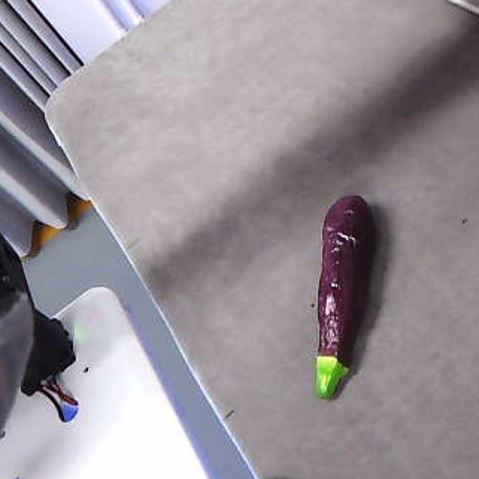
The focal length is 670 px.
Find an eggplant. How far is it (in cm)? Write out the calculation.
Location: (343, 272)
Edges: (336, 392), (352, 196)
Size in the image = sqrt((352 - 336)**2 + (392 - 196)**2) = 197 px
Physical size ~ 15.9 cm
Distance from the camera = focal length * physical size / size in the image = 670 * 15.9 / 197 = 54.1 cm
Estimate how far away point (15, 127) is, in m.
1.638
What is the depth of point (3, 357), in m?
0.110
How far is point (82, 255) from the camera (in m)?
1.794
